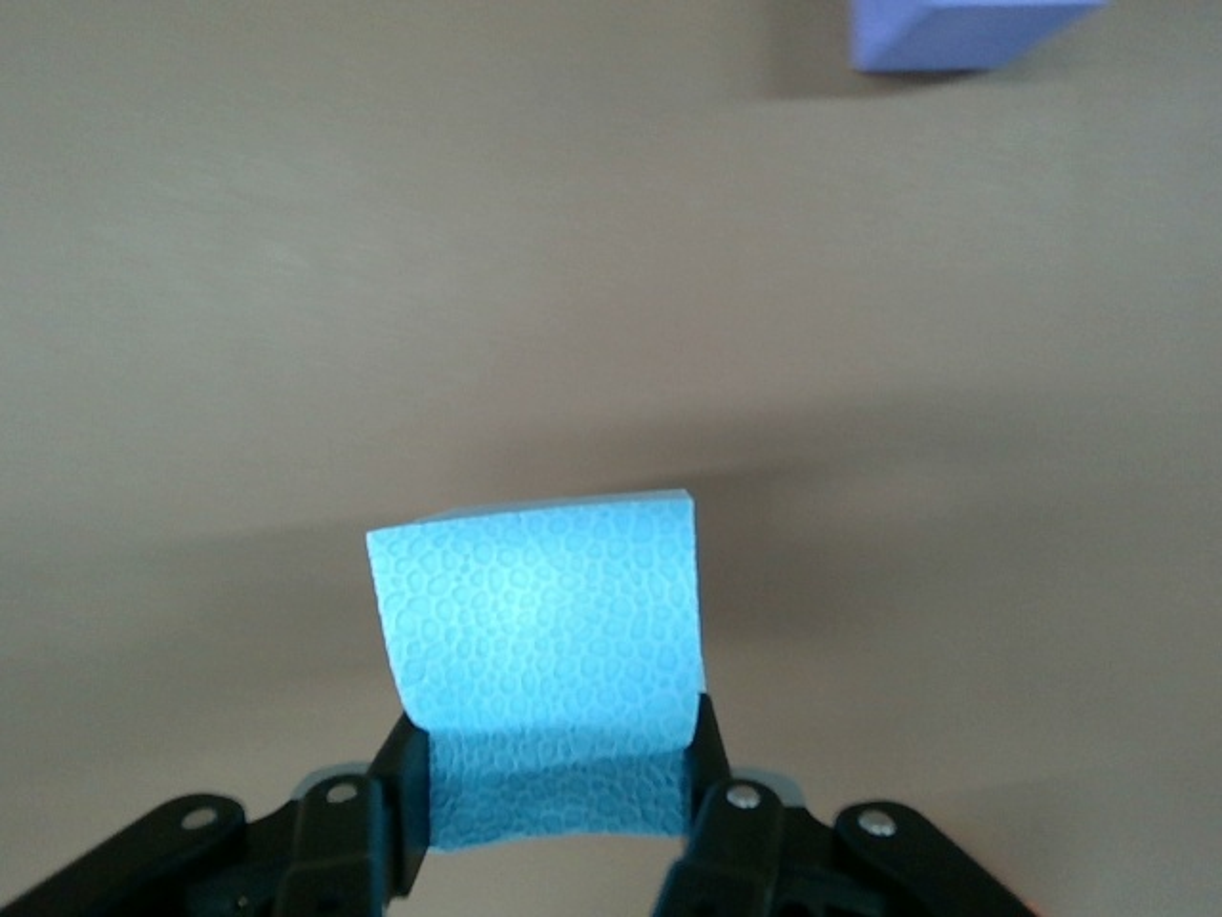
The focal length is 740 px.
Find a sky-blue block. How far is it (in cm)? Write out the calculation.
Pixel: (541, 621)
Edges: (528, 505), (557, 834)
Size in the image = √((557 − 528)² + (834 − 505)²) = 330 px
Real size ≈ 6.1 cm
Distance = focal length × real size / size in the image = 740 × 6.1 / 330 = 13.7 cm
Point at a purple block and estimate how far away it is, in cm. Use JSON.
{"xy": [902, 37], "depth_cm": 25.9}
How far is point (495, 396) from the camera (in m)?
0.302
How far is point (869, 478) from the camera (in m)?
0.321
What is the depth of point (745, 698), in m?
0.334
